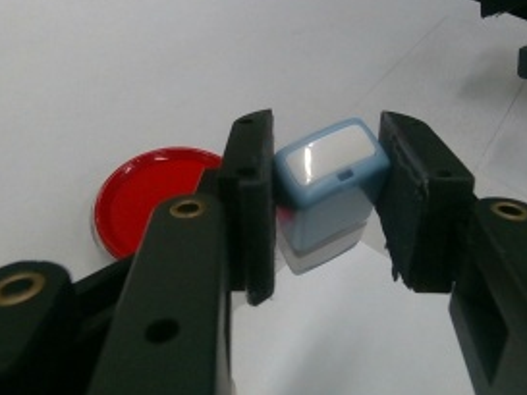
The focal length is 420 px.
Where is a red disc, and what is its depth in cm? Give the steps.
Position in the image: (159, 176)
Edge pixels: (99, 236), (187, 149)
Apparent span = √((187 - 99)² + (236 - 149)²) = 124 px
True span ≈ 6.5 cm
Distance from the camera = focal length · true span / apparent span = 420 · 6.5 / 124 = 22.0 cm
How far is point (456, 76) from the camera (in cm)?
34.4
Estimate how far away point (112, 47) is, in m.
0.304
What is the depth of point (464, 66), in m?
0.354
